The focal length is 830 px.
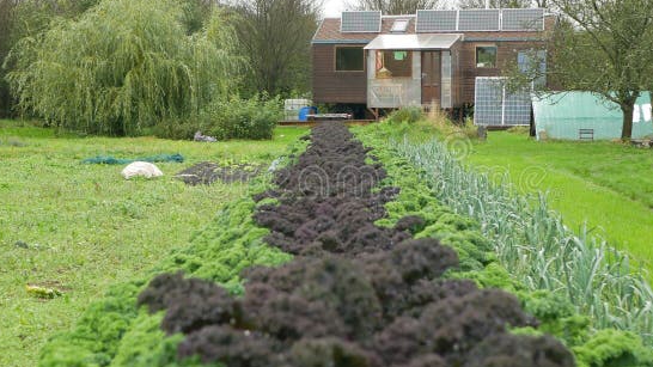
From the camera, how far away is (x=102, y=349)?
2.73 meters

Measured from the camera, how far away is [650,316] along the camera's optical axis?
3.41 meters

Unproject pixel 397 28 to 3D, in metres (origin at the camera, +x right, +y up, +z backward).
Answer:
(2.95, 6.46, -34.34)

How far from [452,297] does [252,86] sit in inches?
1491

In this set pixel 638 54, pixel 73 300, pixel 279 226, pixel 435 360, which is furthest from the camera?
pixel 638 54

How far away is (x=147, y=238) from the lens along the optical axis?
8077mm

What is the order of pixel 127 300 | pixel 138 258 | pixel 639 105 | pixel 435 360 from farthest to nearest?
pixel 639 105 > pixel 138 258 > pixel 127 300 > pixel 435 360

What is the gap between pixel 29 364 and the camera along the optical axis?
4.51m

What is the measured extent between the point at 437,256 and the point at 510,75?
64.4 feet

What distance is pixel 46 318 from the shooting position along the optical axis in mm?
5297

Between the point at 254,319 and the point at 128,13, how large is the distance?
23.2 m

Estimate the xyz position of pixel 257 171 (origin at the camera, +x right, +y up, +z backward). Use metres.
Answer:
(-1.15, 0.20, -14.12)

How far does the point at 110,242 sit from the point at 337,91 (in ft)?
87.4

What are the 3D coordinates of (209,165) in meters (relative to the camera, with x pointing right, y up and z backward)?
(-2.14, 0.33, -15.55)

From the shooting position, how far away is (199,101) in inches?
975

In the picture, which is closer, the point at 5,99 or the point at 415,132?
the point at 415,132

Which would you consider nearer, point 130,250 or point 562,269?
point 562,269

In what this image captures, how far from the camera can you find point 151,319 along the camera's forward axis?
8.15 feet

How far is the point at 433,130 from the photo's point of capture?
19786mm

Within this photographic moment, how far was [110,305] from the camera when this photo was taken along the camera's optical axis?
307cm

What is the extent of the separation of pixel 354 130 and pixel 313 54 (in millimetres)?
18692

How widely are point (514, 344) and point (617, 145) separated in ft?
64.9

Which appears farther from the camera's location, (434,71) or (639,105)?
(434,71)
